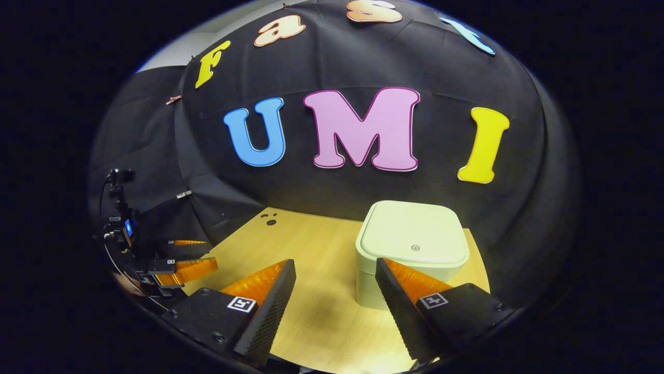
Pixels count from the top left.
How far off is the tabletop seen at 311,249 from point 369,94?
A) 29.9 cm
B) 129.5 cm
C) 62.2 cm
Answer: C)
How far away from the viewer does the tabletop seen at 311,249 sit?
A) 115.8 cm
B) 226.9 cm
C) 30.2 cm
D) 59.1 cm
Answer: D)
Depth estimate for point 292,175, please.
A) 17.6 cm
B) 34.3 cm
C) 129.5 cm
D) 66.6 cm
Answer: D)
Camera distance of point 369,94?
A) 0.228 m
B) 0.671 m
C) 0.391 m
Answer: C)
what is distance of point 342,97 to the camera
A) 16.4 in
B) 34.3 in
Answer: A)
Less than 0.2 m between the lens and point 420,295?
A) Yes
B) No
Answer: A)
